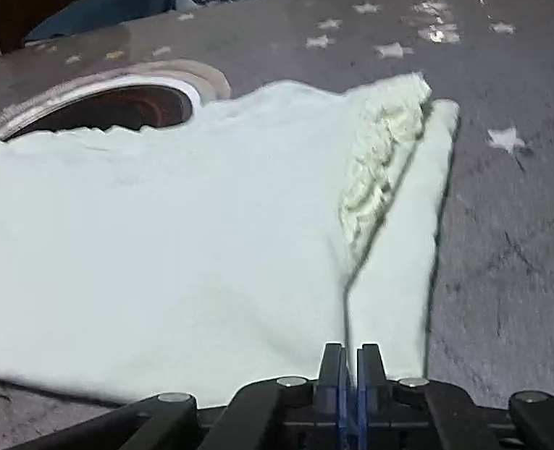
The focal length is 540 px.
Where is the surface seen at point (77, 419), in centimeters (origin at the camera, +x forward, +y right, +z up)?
(19.2, -8.1, -7.5)

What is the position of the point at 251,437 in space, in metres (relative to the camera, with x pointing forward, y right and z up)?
(0.076, -0.004, -0.032)

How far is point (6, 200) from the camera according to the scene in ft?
1.135

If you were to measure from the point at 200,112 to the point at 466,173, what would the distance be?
0.628ft

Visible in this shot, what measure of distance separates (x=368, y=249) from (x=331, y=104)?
12.4 cm

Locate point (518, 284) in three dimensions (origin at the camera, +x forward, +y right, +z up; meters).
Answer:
(0.190, 0.092, -0.023)

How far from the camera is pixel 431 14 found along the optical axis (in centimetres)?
44.3

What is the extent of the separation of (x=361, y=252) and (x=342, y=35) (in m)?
0.288

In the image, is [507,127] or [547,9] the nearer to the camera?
[507,127]

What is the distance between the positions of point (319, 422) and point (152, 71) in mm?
455

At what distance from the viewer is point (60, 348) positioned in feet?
0.717

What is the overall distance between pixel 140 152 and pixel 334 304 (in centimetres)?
20.2

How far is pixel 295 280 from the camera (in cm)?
21.1

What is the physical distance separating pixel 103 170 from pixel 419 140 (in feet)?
0.656

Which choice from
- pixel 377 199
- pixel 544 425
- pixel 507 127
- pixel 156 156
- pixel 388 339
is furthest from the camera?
pixel 156 156

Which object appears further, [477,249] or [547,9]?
[547,9]

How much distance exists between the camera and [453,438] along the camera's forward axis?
72 mm

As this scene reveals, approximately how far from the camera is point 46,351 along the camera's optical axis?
218 millimetres

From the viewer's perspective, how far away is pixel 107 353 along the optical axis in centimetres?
21.0

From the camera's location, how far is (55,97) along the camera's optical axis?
50.9cm

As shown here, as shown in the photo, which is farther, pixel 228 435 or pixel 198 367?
pixel 198 367

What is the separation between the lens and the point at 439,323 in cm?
18.6

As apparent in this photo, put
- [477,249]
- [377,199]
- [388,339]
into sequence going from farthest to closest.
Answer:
[377,199], [477,249], [388,339]
